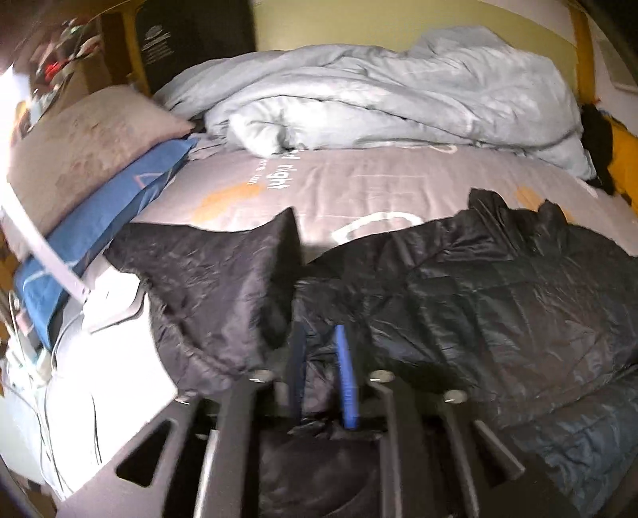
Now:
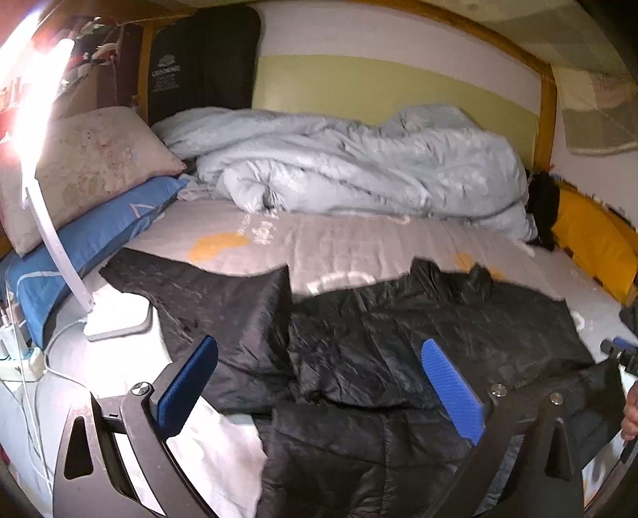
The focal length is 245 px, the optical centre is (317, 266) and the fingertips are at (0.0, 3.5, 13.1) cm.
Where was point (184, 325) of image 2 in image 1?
[166, 307]
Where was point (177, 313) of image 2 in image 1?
[165, 290]
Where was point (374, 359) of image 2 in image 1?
[425, 348]
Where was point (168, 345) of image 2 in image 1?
[154, 332]
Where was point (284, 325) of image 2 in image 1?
[285, 300]
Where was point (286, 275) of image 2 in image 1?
[293, 223]
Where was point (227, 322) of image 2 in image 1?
[216, 297]
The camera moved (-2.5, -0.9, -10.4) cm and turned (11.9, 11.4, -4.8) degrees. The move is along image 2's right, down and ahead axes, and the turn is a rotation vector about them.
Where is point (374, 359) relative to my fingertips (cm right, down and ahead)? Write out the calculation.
Same point in image 1: (425, 348)
Lens distortion: significant, but it mostly cancels in the depth
Corrected for the turn = (425, 348) rotated by (-11.9, -11.4, 4.8) degrees = (369, 409)
Parallax in y = 409 - 359 = 50 px
Pixels from centre = 409 - 266 = 143 px
Depth = (focal length * move down - pixels from centre * move ahead) / parallax = (245 * (-0.9) - 143 * (-10.4)) / 50 = (-220.5 - (-1487.2)) / 50 = 1266.7 / 50 = 25.3 cm
Right of the camera: about 6.3 cm
Down from the camera: about 10.4 cm
Offset = (right, down, depth) - fingertips = (6.3, 10.4, 25.3) - (0.0, 3.5, 13.1) = (6.3, 6.9, 12.2) cm
Between the fingers? no
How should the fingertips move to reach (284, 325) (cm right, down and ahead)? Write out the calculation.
Same point in image 1: (285, 300)
Lens distortion: small
Corrected for the turn = (285, 300) rotated by (-11.9, -11.4, 4.8) degrees = (225, 352)
Parallax in x = 225 - 284 = -59 px
Pixels from centre = 225 - 317 = -92 px
Depth = (focal length * move right - pixels from centre * move ahead) / parallax = (245 * (-2.5) - (-92) * (-10.4)) / (-59) = (-612.5 - 956.8) / (-59) = -1569.3 / (-59) = 26.6 cm
Right of the camera: about -3.7 cm
Down from the camera: about 6.6 cm
Offset = (right, down, depth) - fingertips = (-3.7, 6.6, 26.6) - (0.0, 3.5, 13.1) = (-3.7, 3.1, 13.5) cm
Between the fingers? no
